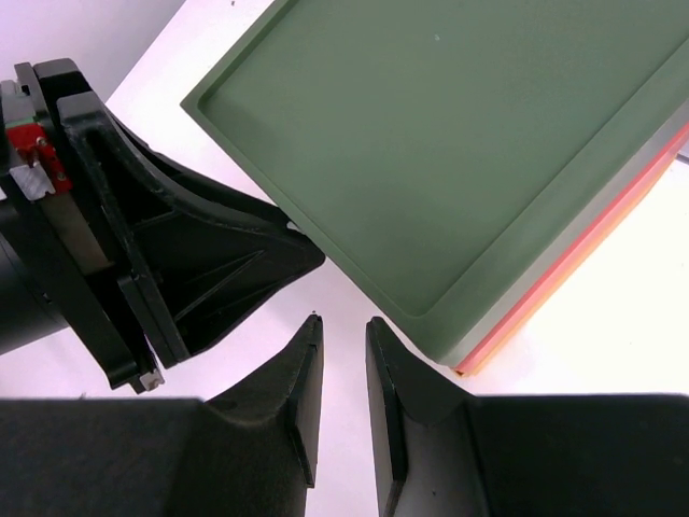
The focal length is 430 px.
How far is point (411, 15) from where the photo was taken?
0.187m

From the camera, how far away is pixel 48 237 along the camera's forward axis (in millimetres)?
113

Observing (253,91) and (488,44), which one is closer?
(488,44)

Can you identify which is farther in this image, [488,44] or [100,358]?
[488,44]

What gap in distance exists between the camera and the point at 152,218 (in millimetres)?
137

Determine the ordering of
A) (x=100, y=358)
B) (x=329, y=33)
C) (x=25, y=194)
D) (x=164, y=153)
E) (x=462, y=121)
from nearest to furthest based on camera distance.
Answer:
(x=25, y=194)
(x=100, y=358)
(x=462, y=121)
(x=329, y=33)
(x=164, y=153)

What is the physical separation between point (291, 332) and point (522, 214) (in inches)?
11.77

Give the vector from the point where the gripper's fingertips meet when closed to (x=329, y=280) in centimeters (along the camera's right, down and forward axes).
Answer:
(-1.9, -0.5, 25.9)

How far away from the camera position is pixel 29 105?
0.388 ft

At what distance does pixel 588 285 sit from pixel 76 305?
13.36 inches

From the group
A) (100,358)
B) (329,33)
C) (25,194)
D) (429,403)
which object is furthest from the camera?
(329,33)

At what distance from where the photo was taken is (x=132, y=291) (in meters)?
0.136

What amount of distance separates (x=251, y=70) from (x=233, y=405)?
0.186 meters

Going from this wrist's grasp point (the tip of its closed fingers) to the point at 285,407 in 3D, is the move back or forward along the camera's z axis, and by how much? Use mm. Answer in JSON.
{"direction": "back", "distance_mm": 72}

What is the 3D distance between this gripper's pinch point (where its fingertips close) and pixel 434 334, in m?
0.031

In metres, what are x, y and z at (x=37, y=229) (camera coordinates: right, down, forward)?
(-0.083, -0.009, 0.111)

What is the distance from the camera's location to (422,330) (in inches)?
5.73

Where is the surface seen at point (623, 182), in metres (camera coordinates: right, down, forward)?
(0.097, -0.029, 0.150)

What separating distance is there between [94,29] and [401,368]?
747 millimetres

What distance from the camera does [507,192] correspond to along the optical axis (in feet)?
0.494

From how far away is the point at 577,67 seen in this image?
15.4 cm

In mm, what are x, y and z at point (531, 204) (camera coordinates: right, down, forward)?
(61, -20, 144)

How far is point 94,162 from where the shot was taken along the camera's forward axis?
11.2cm

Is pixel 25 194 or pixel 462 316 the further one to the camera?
pixel 462 316

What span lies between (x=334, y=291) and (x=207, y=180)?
235 mm

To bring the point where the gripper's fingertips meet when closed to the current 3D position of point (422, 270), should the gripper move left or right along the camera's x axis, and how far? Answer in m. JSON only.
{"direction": "right", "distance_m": 0.028}

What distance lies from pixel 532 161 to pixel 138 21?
0.722 meters
